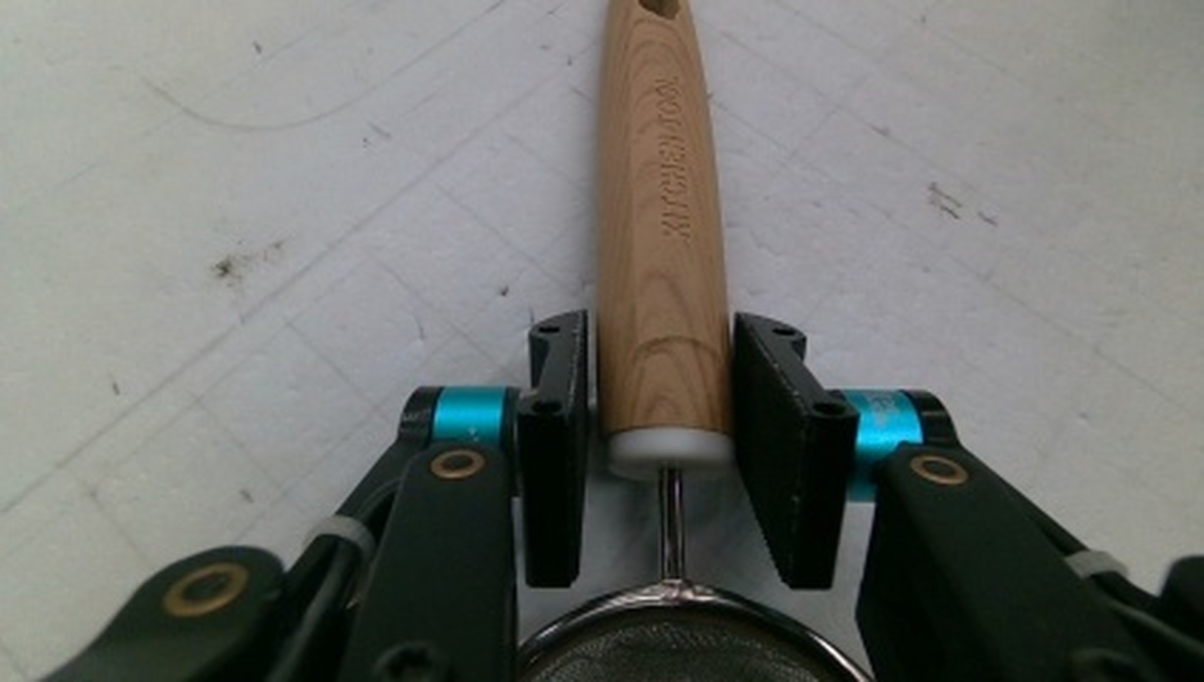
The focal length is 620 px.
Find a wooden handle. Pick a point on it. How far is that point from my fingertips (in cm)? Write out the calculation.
Where the fingertips would meet: pixel (655, 381), depth: about 11.4 cm
Wooden handle: pixel (663, 285), depth: about 8.9 cm
Forward = object depth - fingertip depth = 8.9 - 11.4 = -2.5 cm
Right of the fingertips: about -0.1 cm
Down from the fingertips: about -1.5 cm
Distance = sqrt(forward^2 + right^2 + down^2) = sqrt((-2.5)^2 + (-0.1)^2 + (-1.5)^2) = 2.9 cm
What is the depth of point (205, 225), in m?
0.121
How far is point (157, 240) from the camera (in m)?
0.119
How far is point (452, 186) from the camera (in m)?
0.128
